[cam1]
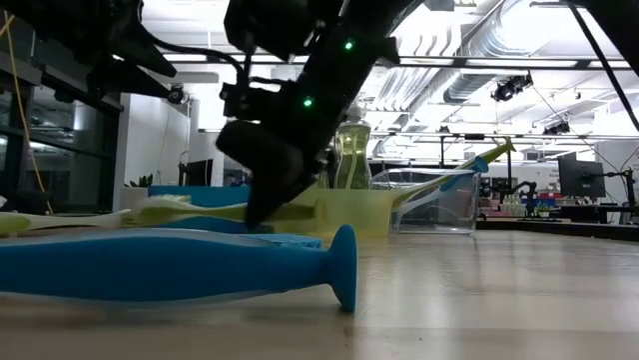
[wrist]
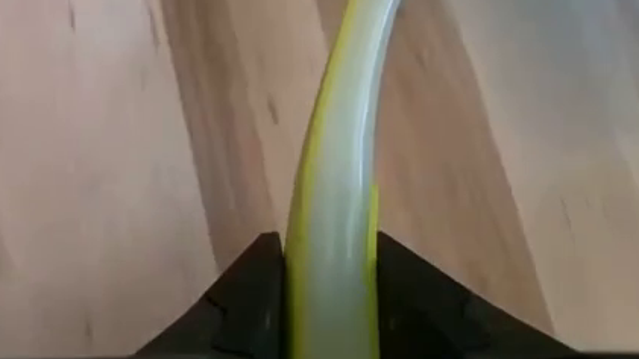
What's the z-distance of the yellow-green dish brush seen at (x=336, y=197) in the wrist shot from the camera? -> about 9.1 centimeters
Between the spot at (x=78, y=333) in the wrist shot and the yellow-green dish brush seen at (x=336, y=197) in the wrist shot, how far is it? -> about 7.2 centimeters
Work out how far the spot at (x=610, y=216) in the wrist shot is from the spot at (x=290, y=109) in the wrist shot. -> about 10.3 centimeters
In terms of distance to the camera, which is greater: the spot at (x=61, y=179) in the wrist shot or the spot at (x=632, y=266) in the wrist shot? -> the spot at (x=632, y=266) in the wrist shot
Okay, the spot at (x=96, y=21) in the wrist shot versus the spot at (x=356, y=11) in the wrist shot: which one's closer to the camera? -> the spot at (x=356, y=11) in the wrist shot
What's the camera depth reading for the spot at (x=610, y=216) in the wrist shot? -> about 15.5 centimeters
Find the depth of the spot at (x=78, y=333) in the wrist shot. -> about 11.2 centimeters
